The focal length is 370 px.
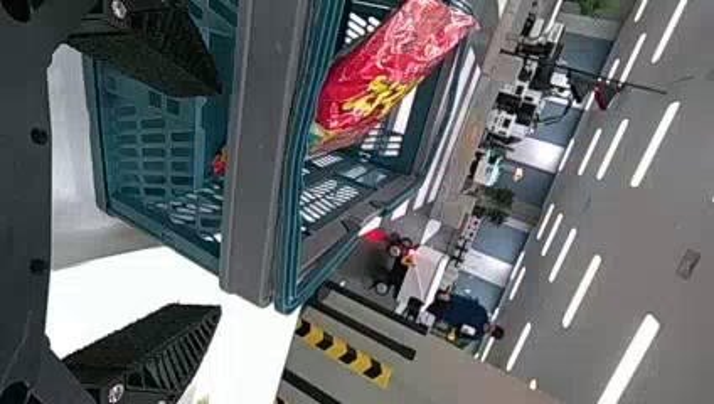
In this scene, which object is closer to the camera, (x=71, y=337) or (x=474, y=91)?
(x=71, y=337)

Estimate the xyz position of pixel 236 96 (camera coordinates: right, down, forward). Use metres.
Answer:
(-0.057, -0.049, 0.173)

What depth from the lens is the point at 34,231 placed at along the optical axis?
11.0 cm

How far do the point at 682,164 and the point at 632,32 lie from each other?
8.174m

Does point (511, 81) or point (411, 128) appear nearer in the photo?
point (411, 128)

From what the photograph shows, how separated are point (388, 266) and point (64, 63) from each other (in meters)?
4.981

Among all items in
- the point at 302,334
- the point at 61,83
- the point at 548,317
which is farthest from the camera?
the point at 548,317

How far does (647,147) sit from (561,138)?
811.0 centimetres

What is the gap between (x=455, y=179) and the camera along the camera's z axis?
22.800 ft

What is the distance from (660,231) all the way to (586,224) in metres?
3.171

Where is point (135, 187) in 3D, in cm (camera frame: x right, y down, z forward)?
(-15.3, -0.9, 25.1)

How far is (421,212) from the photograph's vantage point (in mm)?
5835

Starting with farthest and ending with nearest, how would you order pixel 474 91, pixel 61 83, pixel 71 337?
pixel 474 91
pixel 71 337
pixel 61 83

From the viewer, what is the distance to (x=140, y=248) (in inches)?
10.22

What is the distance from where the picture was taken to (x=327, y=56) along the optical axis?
0.161m

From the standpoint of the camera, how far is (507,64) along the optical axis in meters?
5.982

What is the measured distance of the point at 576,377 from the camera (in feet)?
15.010

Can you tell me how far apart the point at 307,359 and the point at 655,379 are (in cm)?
290.6

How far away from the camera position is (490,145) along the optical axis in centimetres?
944.0

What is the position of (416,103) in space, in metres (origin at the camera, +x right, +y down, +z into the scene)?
(0.070, -0.114, 0.428)

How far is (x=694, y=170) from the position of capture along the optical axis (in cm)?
379.2

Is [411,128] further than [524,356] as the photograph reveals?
No

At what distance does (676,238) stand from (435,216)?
3.551 meters
